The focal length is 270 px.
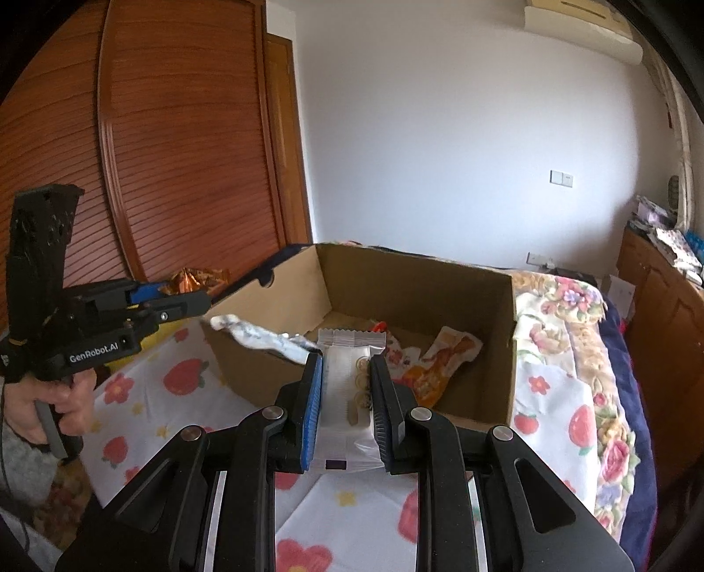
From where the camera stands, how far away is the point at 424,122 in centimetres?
152.9

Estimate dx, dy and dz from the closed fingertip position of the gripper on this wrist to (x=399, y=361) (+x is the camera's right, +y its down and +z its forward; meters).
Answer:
(0.072, 0.057, 0.222)

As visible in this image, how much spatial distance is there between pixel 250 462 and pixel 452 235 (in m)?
2.021

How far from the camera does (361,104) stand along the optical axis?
5.395 feet

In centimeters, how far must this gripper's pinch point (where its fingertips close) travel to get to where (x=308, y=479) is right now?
18.3

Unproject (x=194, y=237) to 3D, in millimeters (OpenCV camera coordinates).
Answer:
(-530, -191, 843)

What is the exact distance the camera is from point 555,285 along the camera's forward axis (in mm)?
896

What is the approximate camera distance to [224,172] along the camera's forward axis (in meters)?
0.886

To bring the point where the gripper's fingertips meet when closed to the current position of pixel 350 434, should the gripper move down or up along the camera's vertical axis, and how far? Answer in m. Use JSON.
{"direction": "down", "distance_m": 0.023}

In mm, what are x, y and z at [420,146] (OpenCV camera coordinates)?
(525, -1008, 1634)

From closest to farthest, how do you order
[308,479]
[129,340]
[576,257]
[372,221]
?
[129,340] < [308,479] < [576,257] < [372,221]

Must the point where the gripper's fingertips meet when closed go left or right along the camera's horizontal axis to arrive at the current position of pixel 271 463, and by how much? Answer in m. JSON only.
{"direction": "left", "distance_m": 0.023}

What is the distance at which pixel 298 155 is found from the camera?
2.006 metres

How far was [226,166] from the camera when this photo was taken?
88.8 cm

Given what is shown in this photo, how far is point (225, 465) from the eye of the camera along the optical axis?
0.062 m

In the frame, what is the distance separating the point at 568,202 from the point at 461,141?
0.847m

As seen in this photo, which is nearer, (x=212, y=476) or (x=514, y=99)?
(x=212, y=476)

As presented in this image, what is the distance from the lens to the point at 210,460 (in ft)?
0.203

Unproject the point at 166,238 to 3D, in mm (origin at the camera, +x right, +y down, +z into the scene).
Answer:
(-584, -175, 740)

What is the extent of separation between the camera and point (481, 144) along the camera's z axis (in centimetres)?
142.2

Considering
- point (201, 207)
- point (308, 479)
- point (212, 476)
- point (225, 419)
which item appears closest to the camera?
point (212, 476)

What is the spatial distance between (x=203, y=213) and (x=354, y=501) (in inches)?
37.77

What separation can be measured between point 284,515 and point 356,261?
1.161 feet

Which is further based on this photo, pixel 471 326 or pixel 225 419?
pixel 471 326

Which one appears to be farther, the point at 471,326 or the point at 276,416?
the point at 471,326

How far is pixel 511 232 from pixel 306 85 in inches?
76.64

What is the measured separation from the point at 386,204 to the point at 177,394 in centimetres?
194.2
